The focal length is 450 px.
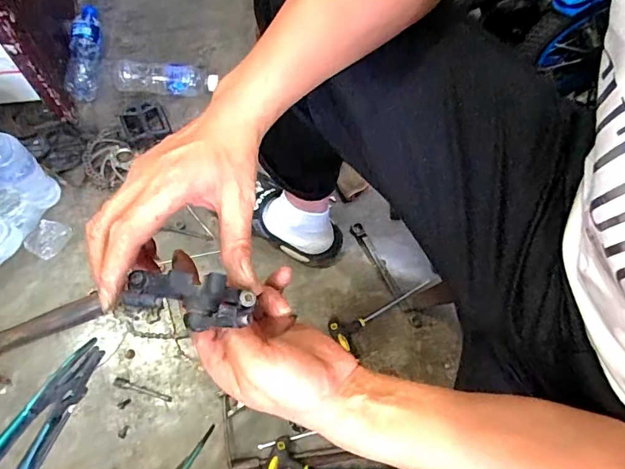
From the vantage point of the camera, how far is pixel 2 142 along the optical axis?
68.0cm

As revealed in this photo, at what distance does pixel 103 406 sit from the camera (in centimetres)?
72.0

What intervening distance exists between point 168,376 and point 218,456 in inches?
6.01

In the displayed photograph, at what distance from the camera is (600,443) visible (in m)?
0.32

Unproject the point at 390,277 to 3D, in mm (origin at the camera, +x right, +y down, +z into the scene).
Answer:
(141, 80, 850)

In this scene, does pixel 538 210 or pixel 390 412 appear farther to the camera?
pixel 538 210

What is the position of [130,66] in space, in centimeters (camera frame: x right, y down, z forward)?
(-37.5, -34.5, 90.8)

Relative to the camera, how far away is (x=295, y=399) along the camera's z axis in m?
0.30

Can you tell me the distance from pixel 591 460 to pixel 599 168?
0.18 meters

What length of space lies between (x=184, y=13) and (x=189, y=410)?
0.86 meters

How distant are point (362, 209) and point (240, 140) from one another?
1.948 ft

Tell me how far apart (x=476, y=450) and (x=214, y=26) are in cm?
101.2

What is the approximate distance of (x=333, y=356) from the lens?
0.33 meters

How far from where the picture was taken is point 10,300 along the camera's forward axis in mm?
772

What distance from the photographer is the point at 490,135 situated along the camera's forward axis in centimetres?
44.3

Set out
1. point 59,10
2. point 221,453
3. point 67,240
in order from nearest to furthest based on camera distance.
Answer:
point 221,453 < point 67,240 < point 59,10

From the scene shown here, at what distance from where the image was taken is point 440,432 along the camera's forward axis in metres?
0.31

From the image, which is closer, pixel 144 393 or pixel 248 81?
pixel 248 81

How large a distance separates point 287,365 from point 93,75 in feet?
2.85

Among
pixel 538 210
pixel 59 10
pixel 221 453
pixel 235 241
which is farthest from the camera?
pixel 59 10

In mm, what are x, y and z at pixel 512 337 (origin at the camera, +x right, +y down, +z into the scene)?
(180, 94, 427)

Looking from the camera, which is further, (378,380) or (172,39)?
(172,39)

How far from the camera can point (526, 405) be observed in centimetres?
34.5
